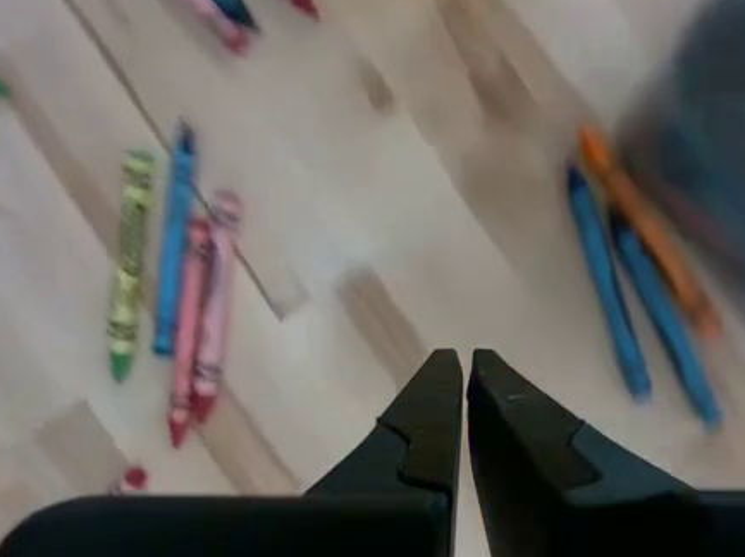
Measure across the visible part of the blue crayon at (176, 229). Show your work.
Physical size ≈ 9.0 cm
Opposite edges: (161, 355), (189, 128)
Apparent size = √((189 - 161)² + (355 - 128)²) = 229 px
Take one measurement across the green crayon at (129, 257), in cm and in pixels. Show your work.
Physical size ≈ 9.2 cm
Opposite edges: (118, 380), (140, 151)
Apparent size = √((140 - 118)² + (380 - 151)²) = 230 px
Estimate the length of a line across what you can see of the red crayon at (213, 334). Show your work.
Physical size ≈ 9.1 cm
Opposite edges: (204, 420), (228, 193)
Apparent size = √((228 - 204)² + (420 - 193)²) = 228 px
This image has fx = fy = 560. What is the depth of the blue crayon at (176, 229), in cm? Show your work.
Distance from the camera = focal length · physical size / apparent size = 560 · 9.0 / 229 = 22.0 cm
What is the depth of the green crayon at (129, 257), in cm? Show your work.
Distance from the camera = focal length · physical size / apparent size = 560 · 9.2 / 230 = 22.4 cm
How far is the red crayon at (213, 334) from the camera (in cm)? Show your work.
Distance from the camera = focal length · physical size / apparent size = 560 · 9.1 / 228 = 22.4 cm
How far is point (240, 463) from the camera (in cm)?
22.9
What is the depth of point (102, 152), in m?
0.224
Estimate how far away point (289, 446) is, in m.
0.227
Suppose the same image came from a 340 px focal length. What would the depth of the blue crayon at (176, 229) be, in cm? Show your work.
Distance from the camera = focal length · physical size / apparent size = 340 · 9.0 / 229 = 13.4 cm
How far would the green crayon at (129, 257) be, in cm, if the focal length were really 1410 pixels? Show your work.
Distance from the camera = focal length · physical size / apparent size = 1410 · 9.2 / 230 = 56.4 cm
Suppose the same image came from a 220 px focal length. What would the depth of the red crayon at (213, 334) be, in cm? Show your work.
Distance from the camera = focal length · physical size / apparent size = 220 · 9.1 / 228 = 8.8 cm
